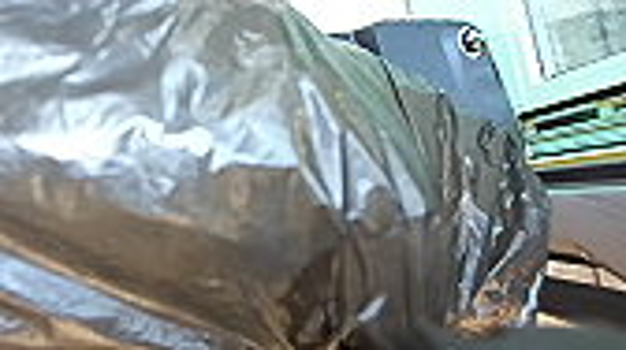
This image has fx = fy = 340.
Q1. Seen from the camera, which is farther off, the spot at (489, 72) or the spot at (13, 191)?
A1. The spot at (489, 72)

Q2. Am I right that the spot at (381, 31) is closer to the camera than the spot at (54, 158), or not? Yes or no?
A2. No

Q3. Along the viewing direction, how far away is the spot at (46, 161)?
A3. Roughly 8.7 centimeters

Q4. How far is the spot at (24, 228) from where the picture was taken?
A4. Roughly 9.0 centimeters

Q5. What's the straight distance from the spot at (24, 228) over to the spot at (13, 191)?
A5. Roughly 1.1 centimeters

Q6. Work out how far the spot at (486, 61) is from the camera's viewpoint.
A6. Roughly 60.7 centimeters

